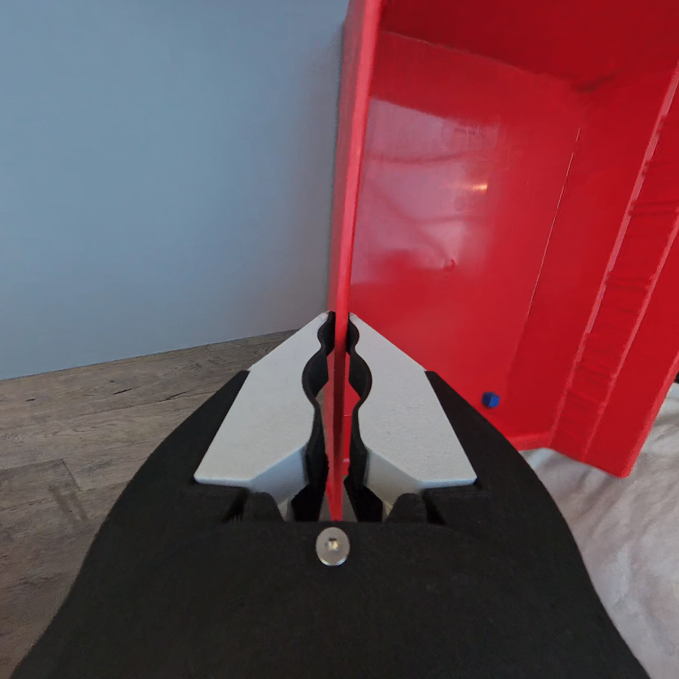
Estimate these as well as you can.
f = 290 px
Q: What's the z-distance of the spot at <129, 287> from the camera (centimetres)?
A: 19.0 centimetres.
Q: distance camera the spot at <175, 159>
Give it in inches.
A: 6.8 inches.
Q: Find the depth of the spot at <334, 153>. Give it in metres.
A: 0.192 metres.
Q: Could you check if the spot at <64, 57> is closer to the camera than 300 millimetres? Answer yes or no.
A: Yes.
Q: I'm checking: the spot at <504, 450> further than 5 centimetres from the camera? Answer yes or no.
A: Yes.
